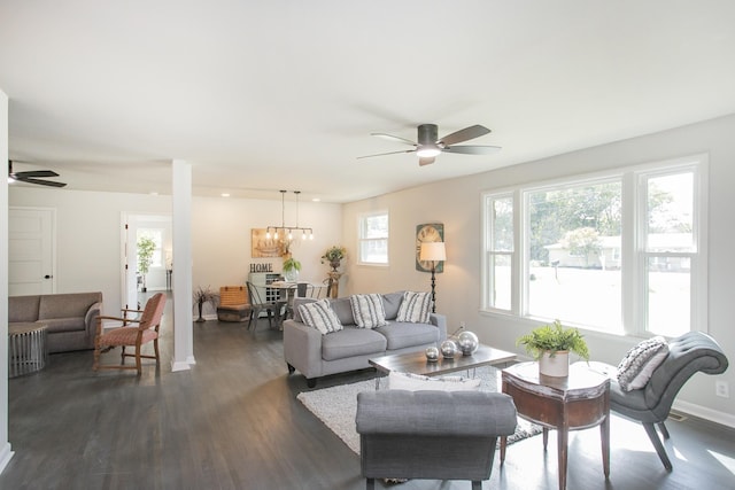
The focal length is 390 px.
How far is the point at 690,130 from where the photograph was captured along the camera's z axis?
3.45 meters

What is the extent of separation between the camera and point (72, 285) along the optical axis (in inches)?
273

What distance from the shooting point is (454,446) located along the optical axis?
6.09 feet

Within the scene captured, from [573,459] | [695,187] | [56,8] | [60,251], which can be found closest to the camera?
[56,8]

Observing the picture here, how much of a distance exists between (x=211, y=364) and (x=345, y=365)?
1876 millimetres

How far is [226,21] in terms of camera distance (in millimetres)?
1844

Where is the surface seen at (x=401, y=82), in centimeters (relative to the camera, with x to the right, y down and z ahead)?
(22, -107, 253)

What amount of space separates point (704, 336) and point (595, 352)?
1.59 meters

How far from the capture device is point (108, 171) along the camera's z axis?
5328 mm

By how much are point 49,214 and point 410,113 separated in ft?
22.7

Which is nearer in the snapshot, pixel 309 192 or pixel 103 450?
pixel 103 450

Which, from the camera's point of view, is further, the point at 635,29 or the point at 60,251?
the point at 60,251

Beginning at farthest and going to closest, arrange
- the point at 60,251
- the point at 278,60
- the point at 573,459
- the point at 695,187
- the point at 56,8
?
the point at 60,251 > the point at 695,187 > the point at 573,459 > the point at 278,60 > the point at 56,8

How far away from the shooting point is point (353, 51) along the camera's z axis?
212 cm

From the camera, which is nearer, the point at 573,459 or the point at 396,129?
the point at 573,459

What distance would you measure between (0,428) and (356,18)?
347 cm

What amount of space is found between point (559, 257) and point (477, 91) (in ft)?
9.08

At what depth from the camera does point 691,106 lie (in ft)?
9.82

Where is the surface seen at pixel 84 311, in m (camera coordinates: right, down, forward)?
(-4.16, 0.98, 5.68)

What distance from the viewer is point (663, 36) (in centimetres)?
198

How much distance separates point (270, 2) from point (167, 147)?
298 centimetres

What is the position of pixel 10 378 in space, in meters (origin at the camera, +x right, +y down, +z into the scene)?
(-4.01, 1.50, 4.34)

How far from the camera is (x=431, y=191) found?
21.3 ft
